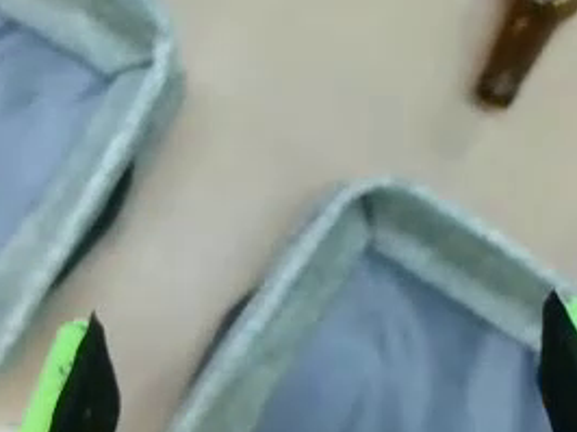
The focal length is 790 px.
Input: Kindly provide the distance between the surface at 181,394 and the surface at 183,257.
Output: 7.9cm
Input: Can you measure the surface at 415,16 to the surface at 345,200?
Output: 18.7cm
Input: Let me check the distance from the surface at 224,357 to the surface at 202,144.
Output: 15.0cm
Input: At what distance from the camera does the surface at 204,285 appear?
Output: 45.0cm
Input: Is it the surface at 181,394 or the surface at 345,200 that's farther from the camera?
Output: The surface at 181,394
Input: Between the surface at 415,16 and the surface at 224,357, what's closest to the camera?
Output: The surface at 224,357
Input: How far does the camera sit from the surface at 183,257?
Output: 45.0cm
